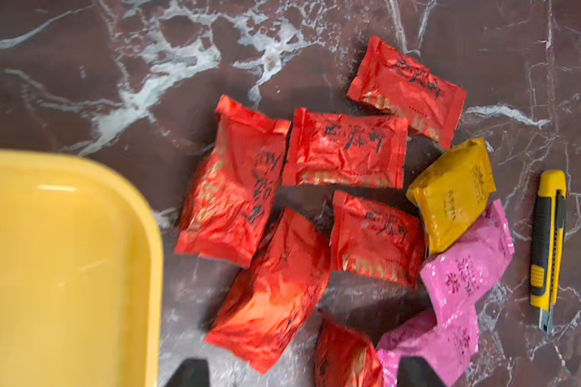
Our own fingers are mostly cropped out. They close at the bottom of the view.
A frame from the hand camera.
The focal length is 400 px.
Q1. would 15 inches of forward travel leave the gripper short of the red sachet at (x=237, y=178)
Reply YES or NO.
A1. NO.

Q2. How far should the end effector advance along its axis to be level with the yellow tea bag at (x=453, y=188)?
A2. 9 inches more.

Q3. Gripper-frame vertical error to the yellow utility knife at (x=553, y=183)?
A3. It's 5 inches down.

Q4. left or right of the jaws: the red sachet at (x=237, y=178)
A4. That's left.

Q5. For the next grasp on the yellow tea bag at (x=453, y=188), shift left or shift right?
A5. Right, that's it.

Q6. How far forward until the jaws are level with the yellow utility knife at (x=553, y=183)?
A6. 12 inches ahead.

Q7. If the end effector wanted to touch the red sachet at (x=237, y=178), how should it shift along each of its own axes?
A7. In the end effector's own frame, reaching the red sachet at (x=237, y=178) takes a move of 2 inches left, 2 inches down and 6 inches forward.

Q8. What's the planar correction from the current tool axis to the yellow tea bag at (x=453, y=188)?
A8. Move the gripper 5 inches right and 4 inches down.

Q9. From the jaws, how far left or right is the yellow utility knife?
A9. Should be 10 inches right.

